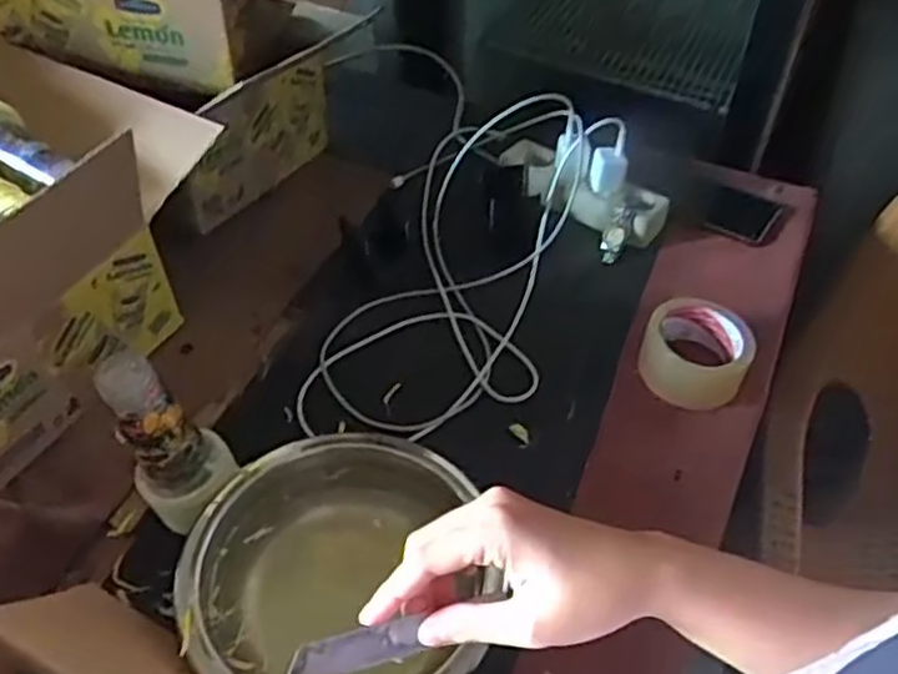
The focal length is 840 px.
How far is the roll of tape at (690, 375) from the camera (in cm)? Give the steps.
Edges: (638, 353), (756, 353)
Actual size: about 11.4 cm
Size in pixels = 756 - 638 = 118 px
Distance from the camera = focal length * actual size / size in pixels = 840 * 11.4 / 118 = 81.2 cm
